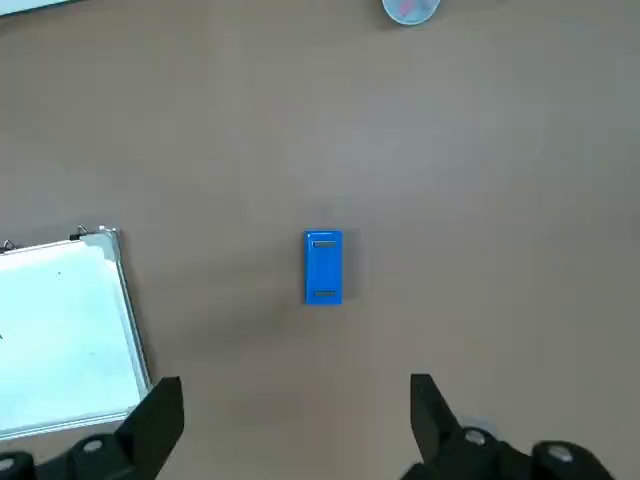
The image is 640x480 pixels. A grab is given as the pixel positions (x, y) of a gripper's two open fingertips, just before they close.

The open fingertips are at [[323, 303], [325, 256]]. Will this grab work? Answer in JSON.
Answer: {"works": false, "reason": "finger_hits_object"}

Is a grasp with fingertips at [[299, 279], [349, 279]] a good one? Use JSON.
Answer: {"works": true}

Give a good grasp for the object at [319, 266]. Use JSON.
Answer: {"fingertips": [[300, 266], [347, 266]]}

